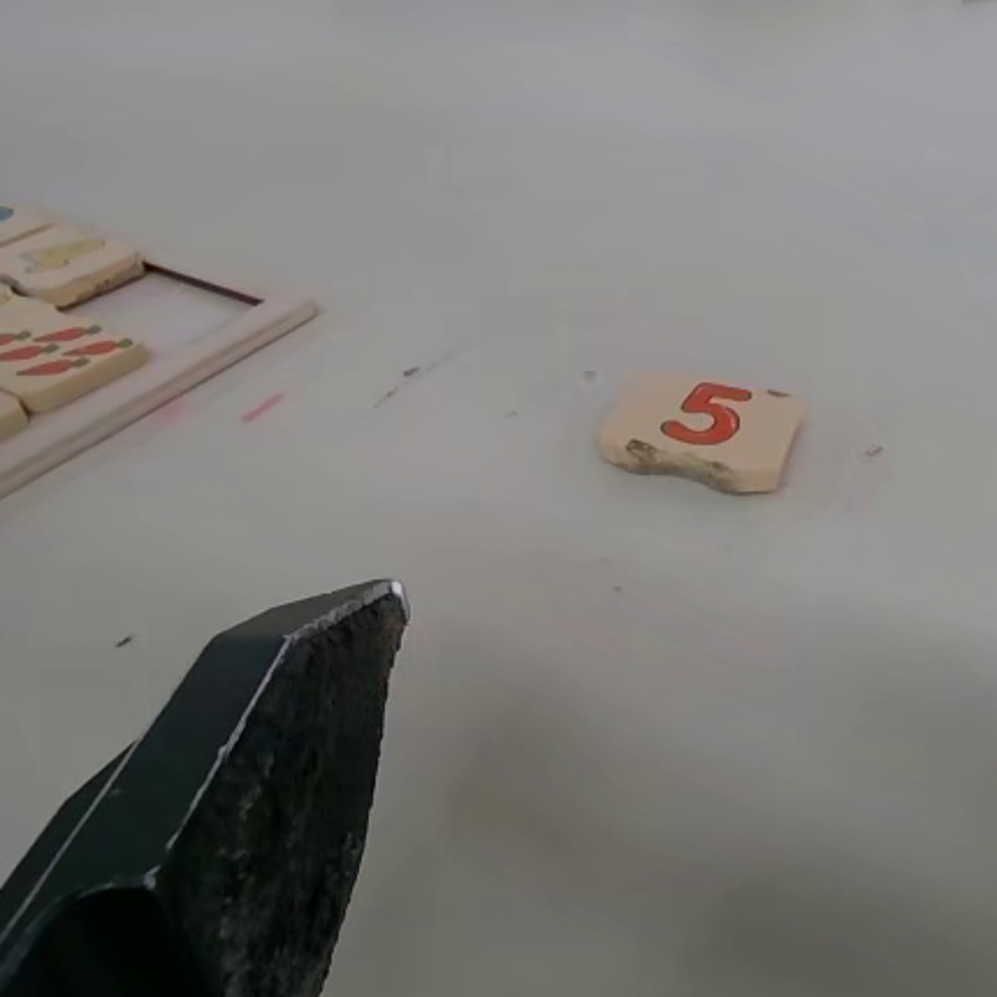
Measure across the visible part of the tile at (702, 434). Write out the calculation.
Physical size ≈ 3.5 cm
Edges: (606, 419), (789, 448)
Size in pixels = √((789 − 606)² + (448 − 419)²) = 185 px
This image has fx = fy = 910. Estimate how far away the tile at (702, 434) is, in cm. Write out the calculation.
Depth = focal length × physical size ÷ size in pixels = 910 × 3.5 ÷ 185 = 17.2 cm
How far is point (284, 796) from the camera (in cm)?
6.9
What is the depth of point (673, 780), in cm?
11.8
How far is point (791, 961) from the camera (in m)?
0.10
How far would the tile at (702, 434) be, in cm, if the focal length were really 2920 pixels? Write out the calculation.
Depth = focal length × physical size ÷ size in pixels = 2920 × 3.5 ÷ 185 = 55.2 cm
